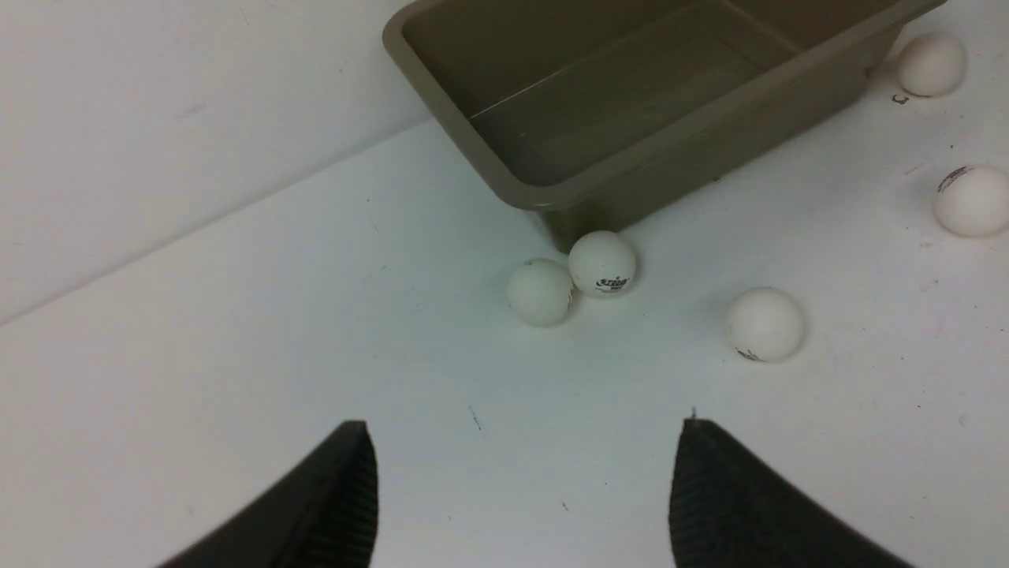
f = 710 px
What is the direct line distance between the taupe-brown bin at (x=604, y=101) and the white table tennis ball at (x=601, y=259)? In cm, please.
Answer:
About 18.4 centimeters apart.
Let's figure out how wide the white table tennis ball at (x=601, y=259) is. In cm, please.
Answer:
Just about 3.9 centimeters.
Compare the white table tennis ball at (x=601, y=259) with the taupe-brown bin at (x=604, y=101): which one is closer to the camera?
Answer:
Closer: the white table tennis ball
